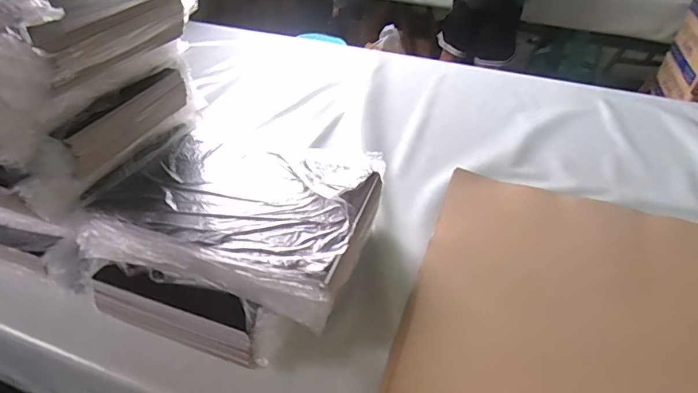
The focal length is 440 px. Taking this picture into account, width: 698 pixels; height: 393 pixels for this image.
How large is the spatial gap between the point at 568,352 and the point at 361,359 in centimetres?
38.0

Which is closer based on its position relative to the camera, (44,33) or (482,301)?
(44,33)

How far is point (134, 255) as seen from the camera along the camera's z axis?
0.610m

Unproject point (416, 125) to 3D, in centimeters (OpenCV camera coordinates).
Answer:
(16.0, -16.8, 104.3)

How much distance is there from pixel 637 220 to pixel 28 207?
0.986 metres

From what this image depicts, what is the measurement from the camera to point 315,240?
0.611m

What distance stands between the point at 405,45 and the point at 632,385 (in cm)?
208.4

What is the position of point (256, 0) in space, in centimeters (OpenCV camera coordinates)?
(-46.2, -97.9, 221.7)

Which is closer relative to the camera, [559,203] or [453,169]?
[559,203]

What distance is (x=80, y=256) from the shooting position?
64.0 cm

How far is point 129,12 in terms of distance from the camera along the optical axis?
0.590 meters

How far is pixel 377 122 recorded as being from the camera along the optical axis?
105.9 cm

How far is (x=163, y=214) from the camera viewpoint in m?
0.638

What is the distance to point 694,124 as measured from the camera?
108.5 centimetres

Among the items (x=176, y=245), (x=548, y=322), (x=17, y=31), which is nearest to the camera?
(x=17, y=31)

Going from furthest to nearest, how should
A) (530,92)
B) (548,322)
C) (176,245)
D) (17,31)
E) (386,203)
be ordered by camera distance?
(530,92), (386,203), (548,322), (176,245), (17,31)

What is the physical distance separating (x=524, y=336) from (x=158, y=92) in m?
0.736

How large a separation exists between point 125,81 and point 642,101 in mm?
1242

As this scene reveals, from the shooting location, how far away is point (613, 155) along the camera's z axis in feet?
3.249

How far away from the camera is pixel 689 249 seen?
29.87 inches

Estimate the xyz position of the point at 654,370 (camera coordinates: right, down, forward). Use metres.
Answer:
(0.481, 0.274, 0.697)

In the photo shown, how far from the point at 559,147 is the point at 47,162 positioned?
0.976 metres

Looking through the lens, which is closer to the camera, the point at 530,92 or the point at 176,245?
the point at 176,245
